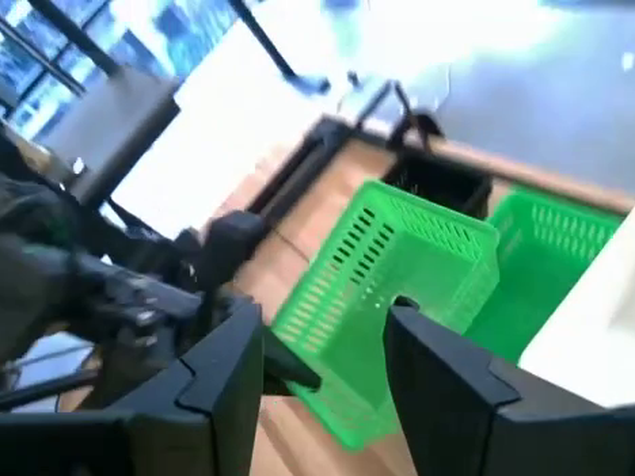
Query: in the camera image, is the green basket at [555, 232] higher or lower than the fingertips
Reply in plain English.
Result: In the camera image, the green basket at [555, 232] appears higher than the fingertips.
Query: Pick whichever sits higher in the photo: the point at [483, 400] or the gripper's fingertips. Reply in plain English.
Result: The gripper's fingertips are higher in the photo.
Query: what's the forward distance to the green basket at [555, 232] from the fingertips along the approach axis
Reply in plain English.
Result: Along the tool axis, the green basket at [555, 232] sits beyond the tool tip by 27.5 cm.
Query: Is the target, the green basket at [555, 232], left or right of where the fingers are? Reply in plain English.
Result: The green basket at [555, 232] is positioned to the gripper's right.
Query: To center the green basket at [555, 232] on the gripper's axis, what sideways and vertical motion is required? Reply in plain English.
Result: The sideways and vertical offset from the gripper's axis to the green basket at [555, 232] is 22.9 cm right and 7.1 cm down.
